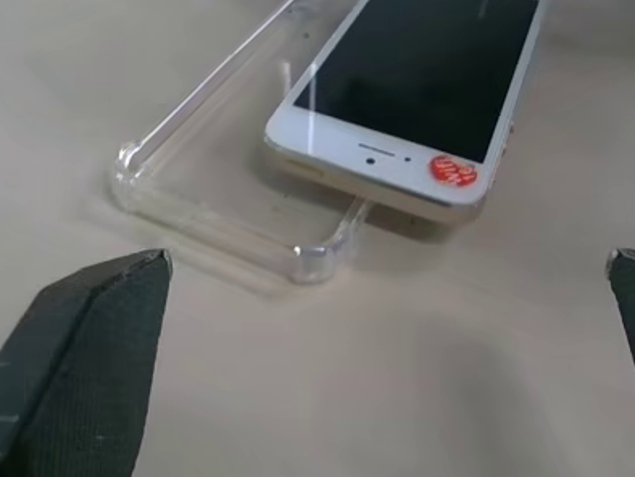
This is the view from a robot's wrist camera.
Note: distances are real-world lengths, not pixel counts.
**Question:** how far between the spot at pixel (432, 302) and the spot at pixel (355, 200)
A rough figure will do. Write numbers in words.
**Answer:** thirty-three millimetres

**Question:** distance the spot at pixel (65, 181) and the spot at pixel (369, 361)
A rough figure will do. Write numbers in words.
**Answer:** eighty-two millimetres

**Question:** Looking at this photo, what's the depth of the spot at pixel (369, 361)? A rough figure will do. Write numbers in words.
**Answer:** one hundred twenty-two millimetres

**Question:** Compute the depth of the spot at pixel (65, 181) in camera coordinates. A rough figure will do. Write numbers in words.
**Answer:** one hundred forty-eight millimetres

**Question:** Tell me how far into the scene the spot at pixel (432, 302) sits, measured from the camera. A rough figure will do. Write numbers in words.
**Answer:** one hundred thirty-three millimetres

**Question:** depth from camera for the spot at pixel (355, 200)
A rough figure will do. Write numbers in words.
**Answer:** one hundred fifty-two millimetres

